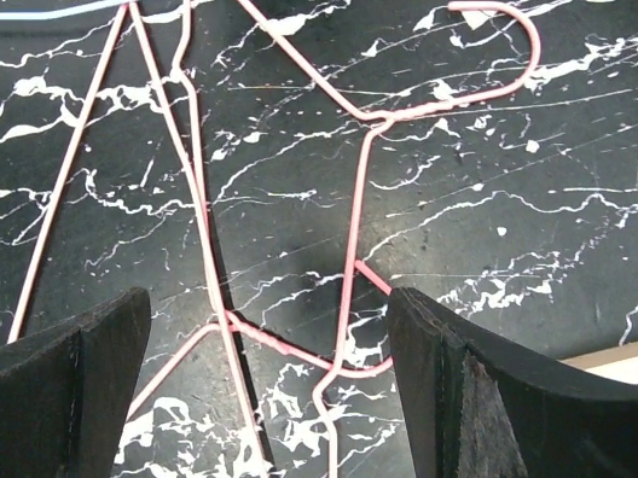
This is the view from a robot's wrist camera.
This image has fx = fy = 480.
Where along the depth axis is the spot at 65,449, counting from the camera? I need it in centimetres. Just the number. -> 8.9
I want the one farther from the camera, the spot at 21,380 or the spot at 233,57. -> spot at 233,57
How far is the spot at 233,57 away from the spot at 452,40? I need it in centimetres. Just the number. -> 12.5
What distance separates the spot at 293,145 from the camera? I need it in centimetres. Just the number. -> 27.1
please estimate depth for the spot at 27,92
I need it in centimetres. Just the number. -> 28.6
